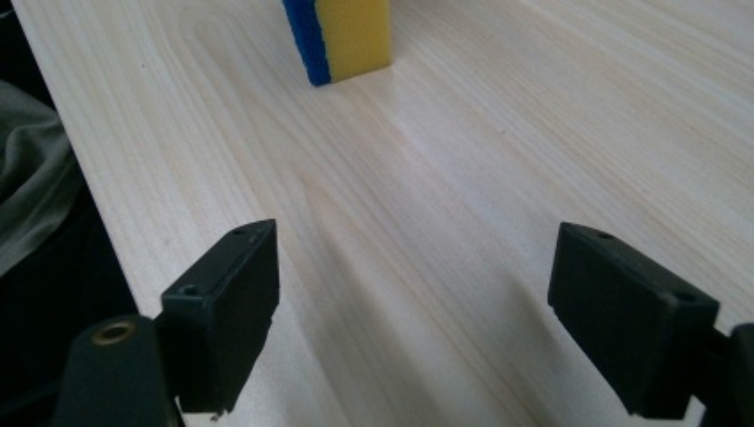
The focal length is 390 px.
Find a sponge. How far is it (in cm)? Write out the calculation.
Location: (342, 27)
Edge pixels: (297, 42), (390, 42)
Size in pixels = 390 - 297 = 93 px
Real size ≈ 3.5 cm
Depth = focal length · real size / size in pixels = 390 · 3.5 / 93 = 14.7 cm
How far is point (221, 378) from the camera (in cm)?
6.4
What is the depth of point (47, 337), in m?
0.21
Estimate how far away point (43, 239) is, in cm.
24.9
